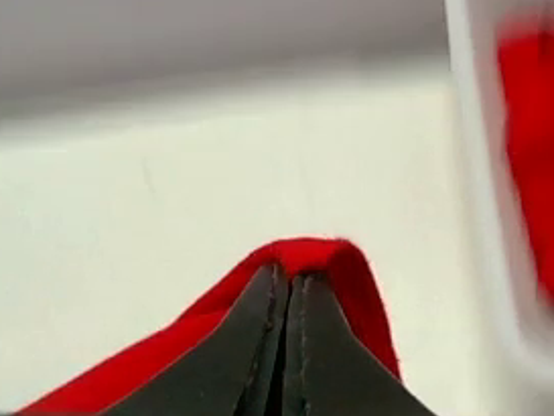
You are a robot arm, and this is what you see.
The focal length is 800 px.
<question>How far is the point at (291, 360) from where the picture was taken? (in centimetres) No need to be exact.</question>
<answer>10 centimetres.</answer>
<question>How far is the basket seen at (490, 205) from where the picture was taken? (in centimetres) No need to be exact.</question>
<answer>42 centimetres.</answer>
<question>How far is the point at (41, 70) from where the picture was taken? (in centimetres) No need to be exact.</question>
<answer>68 centimetres.</answer>
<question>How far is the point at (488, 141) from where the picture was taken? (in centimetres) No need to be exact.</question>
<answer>45 centimetres.</answer>
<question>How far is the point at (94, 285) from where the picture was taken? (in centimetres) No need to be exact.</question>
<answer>58 centimetres.</answer>
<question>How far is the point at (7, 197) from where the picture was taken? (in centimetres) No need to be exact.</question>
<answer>66 centimetres.</answer>
